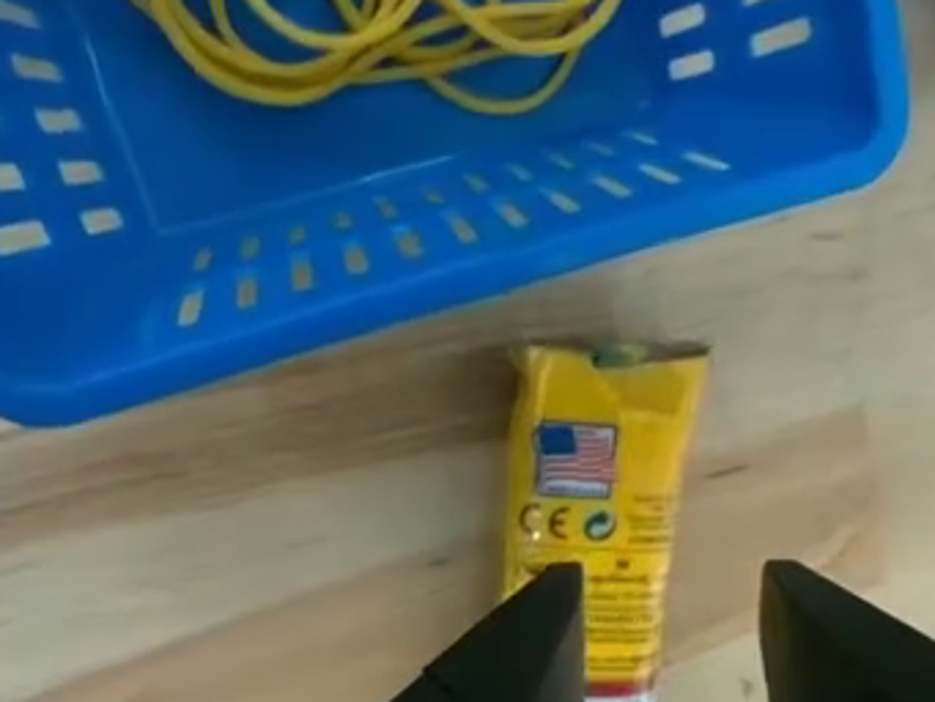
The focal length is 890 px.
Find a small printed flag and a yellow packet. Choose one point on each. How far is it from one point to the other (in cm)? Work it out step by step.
Small printed flag: at (574, 445), depth ≈ 14.9 cm
Yellow packet: at (610, 398), depth ≈ 14.9 cm
Gap in the image plane ≈ 1.0 cm
Depth gap = 14.9 - 14.9 = 0.0 cm
Straight-line distance = √(gap in the image plane² + depth gap²) = √(1.0² + 0.0²) = 1.0 cm
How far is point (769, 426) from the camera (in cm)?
18.3
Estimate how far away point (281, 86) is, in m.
0.132
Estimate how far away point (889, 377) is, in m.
0.188
